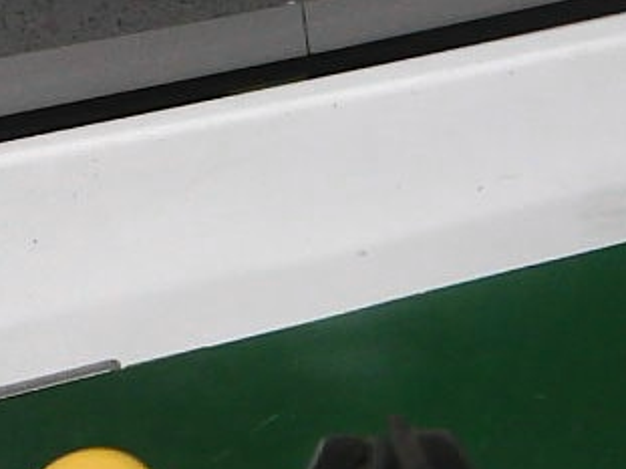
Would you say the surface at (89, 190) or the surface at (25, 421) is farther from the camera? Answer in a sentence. The surface at (89, 190), it's more distant.
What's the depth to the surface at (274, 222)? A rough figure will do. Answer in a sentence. That's 480 millimetres.
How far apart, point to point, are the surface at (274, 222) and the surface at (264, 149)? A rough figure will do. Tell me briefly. About 46 millimetres apart.
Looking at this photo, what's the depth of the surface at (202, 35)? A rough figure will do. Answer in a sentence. It's about 502 millimetres away.
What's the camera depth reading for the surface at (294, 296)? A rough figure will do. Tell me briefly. Roughly 454 millimetres.
